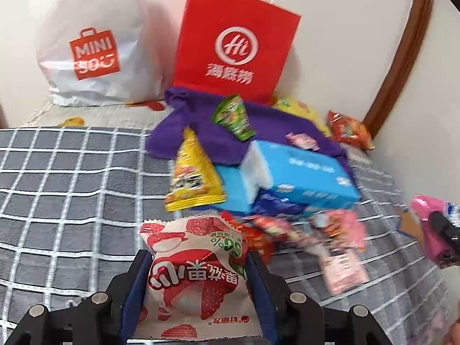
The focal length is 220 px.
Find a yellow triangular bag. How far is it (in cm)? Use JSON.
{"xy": [192, 174], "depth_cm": 24.4}
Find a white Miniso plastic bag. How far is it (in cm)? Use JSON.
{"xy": [93, 49], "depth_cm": 30.1}
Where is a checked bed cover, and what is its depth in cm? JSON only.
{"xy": [50, 208], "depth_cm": 20.7}
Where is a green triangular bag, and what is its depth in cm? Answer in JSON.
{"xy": [232, 117], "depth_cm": 36.5}
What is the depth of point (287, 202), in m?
0.232
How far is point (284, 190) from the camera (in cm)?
23.5
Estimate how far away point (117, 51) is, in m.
0.313
